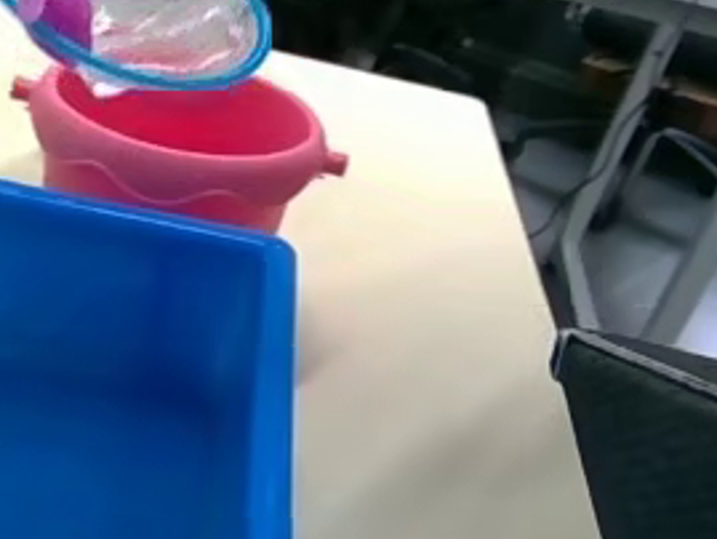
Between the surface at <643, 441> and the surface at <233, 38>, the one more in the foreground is the surface at <643, 441>.
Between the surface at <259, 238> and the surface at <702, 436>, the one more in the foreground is the surface at <702, 436>.
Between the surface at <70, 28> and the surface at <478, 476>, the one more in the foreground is the surface at <70, 28>.
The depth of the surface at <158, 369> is 36.0 centimetres.
